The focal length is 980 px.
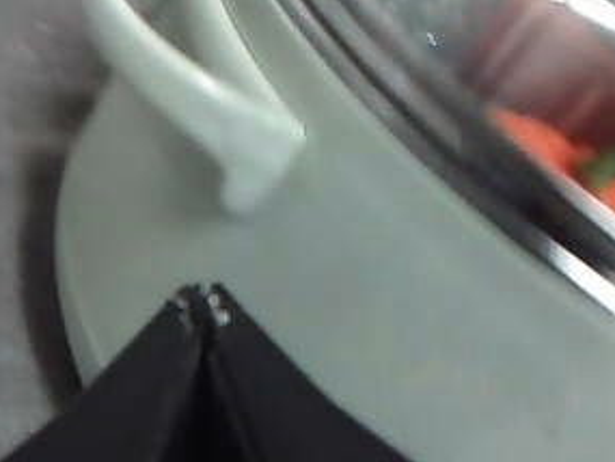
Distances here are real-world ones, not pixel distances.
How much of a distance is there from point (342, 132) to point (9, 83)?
204 mm

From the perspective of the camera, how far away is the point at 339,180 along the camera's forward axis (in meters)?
0.189

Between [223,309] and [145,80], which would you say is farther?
[145,80]

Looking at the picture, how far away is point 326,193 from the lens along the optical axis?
0.192 metres

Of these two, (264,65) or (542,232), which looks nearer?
(542,232)

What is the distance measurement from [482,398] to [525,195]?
0.126 ft

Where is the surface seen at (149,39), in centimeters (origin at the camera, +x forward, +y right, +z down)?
(18.8, -3.1, -3.7)

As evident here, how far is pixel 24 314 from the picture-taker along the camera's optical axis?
27.7 cm

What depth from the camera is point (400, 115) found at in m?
0.183

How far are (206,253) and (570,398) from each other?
0.077 metres

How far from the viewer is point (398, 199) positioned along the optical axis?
0.601 ft

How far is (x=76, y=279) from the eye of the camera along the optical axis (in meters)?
0.248

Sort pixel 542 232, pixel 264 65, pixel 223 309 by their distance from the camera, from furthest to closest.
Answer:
1. pixel 264 65
2. pixel 542 232
3. pixel 223 309

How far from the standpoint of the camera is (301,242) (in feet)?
0.644

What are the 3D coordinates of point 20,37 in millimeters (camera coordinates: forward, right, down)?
(377, -114, -77)

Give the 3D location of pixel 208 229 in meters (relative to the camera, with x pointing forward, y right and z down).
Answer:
(0.209, -0.021, 0.000)

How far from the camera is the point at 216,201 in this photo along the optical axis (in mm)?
206

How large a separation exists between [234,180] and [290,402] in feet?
0.332

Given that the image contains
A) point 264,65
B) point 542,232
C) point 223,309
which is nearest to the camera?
point 223,309

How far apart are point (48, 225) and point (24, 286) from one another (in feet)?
0.094

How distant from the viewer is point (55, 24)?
40.0 cm

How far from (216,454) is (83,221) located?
150 mm
